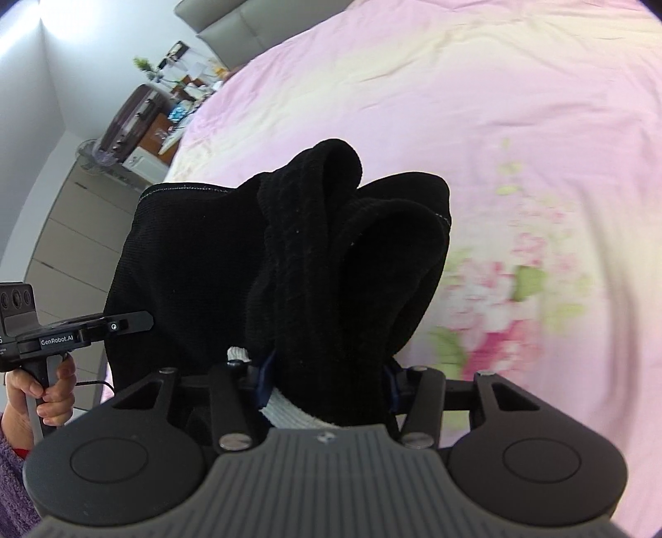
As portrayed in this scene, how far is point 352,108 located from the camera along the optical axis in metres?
0.478

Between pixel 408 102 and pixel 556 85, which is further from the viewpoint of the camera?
pixel 408 102

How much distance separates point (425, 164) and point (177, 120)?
1.813 m

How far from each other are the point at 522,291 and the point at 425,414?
0.762 feet

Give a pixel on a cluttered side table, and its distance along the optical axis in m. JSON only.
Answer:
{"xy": [173, 111], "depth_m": 1.539}

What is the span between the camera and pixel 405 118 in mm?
398

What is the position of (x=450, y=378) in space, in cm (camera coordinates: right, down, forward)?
(11.0, 8.9, 25.5)

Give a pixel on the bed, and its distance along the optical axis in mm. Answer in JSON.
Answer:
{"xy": [496, 103], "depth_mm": 312}

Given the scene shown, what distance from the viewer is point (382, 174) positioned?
39.0 centimetres

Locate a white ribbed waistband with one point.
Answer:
[289,411]

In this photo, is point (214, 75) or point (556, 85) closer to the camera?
point (556, 85)

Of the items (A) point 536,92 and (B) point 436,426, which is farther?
(A) point 536,92

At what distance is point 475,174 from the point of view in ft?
1.008

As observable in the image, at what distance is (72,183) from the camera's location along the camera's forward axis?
2.058 m

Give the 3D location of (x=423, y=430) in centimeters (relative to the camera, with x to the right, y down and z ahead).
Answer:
(2.1, 3.4, 6.1)

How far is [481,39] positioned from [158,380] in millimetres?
604

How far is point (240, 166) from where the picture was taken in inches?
25.42

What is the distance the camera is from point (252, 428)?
0.206 ft

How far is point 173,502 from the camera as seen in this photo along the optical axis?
38 mm

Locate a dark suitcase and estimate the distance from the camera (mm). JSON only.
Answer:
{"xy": [132, 120], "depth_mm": 1472}

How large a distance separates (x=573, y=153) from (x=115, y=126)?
7.262 ft

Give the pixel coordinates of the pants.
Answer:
(298, 257)
